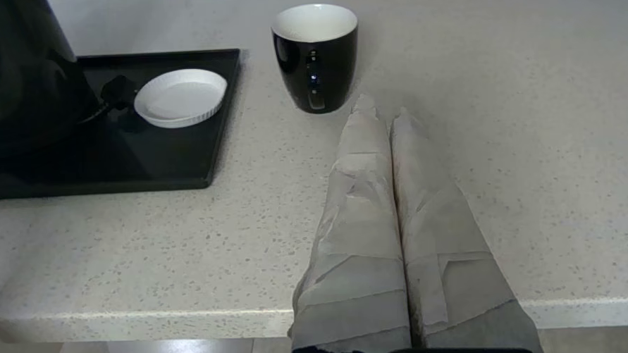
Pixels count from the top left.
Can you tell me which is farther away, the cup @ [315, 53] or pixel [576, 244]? cup @ [315, 53]
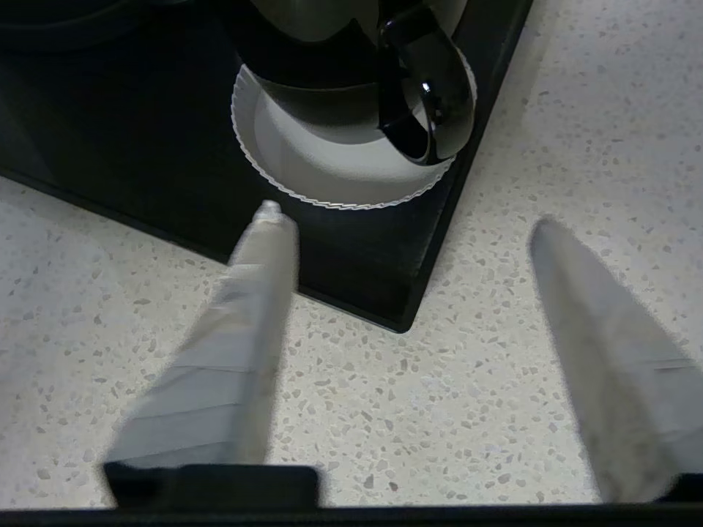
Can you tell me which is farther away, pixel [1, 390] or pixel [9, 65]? pixel [9, 65]
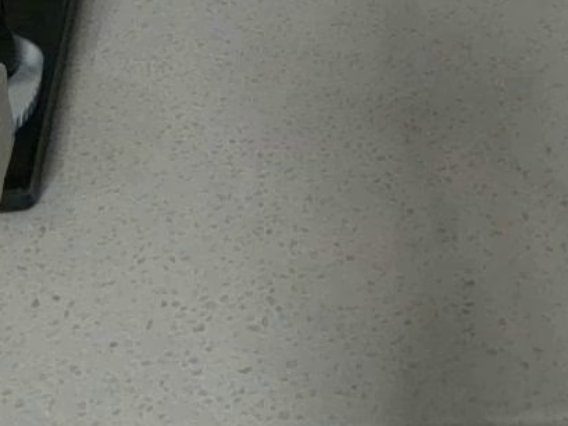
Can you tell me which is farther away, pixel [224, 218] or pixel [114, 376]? pixel [224, 218]
